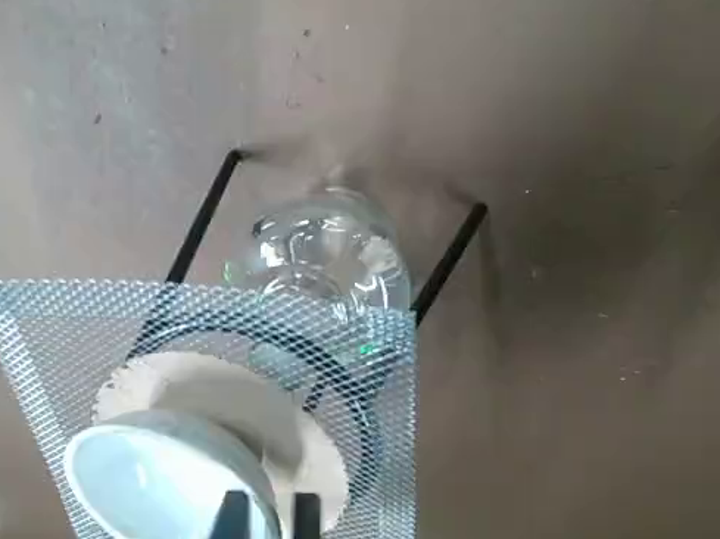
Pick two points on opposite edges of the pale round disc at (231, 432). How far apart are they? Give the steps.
True span: about 7.7 cm
Edge pixels: (125, 363), (343, 506)
Span in pixels = sqrt((343 - 125)^2 + (506 - 363)^2) = 261 px
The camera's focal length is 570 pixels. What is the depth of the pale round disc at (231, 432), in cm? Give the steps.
Distance from the camera = focal length * true span / span in pixels = 570 * 7.7 / 261 = 16.8 cm
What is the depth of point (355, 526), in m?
0.179
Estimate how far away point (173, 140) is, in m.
0.261
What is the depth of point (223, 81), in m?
0.240
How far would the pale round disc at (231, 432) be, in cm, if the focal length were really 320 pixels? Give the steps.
Distance from the camera = focal length * true span / span in pixels = 320 * 7.7 / 261 = 9.4 cm
